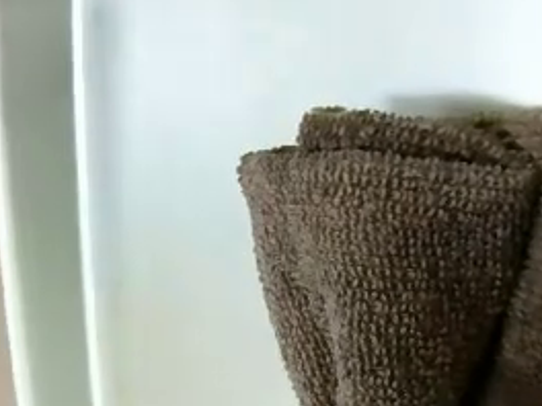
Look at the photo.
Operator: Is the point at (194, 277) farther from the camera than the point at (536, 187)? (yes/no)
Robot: yes
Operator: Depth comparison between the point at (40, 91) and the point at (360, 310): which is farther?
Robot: The more distant is the point at (40, 91).
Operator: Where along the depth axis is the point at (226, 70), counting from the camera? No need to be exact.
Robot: 7 in from the camera.
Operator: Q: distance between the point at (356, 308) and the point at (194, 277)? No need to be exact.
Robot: Around 4 in, point to point.
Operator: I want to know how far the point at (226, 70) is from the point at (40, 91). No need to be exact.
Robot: Just about 3 in.
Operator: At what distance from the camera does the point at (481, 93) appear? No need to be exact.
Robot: The camera is 5 in from the point at (481, 93).
